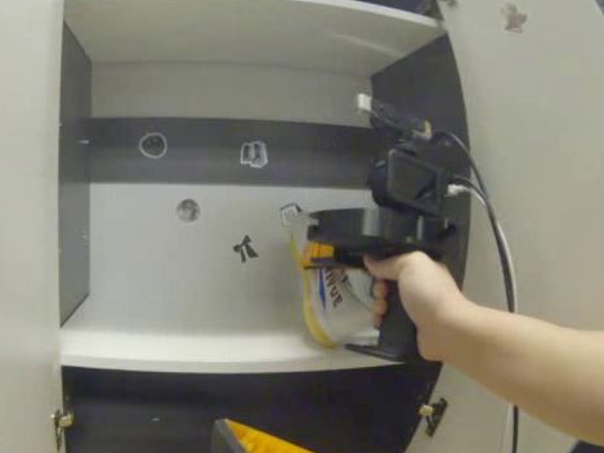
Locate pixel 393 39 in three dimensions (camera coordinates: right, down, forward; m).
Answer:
(0.160, -0.284, 0.525)

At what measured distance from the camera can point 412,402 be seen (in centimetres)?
52.4

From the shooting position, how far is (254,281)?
2.175ft

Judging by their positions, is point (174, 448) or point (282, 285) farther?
point (282, 285)

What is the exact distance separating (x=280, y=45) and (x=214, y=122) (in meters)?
0.175

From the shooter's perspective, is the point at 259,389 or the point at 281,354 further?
the point at 259,389

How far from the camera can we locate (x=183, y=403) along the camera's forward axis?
0.597 m

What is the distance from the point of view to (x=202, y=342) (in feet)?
1.451

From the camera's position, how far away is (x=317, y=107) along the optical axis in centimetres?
67.3

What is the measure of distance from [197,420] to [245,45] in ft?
2.075

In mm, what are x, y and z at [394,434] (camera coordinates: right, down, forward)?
(176, 330, 539)

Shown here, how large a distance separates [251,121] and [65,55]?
0.313m

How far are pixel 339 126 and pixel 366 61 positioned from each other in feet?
0.447

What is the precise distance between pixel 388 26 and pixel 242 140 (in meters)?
0.308

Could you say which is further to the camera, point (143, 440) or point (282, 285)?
point (282, 285)

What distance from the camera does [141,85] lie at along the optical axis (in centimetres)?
57.5

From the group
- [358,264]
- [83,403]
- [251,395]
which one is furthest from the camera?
[251,395]

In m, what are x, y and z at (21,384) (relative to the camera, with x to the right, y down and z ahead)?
(-0.205, 0.147, 0.244)

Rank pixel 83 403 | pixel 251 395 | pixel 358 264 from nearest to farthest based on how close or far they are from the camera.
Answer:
pixel 358 264, pixel 83 403, pixel 251 395

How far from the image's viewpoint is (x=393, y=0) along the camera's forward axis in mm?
556

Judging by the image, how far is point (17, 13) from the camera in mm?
217

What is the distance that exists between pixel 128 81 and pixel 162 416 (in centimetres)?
60.0

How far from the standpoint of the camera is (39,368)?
0.286m
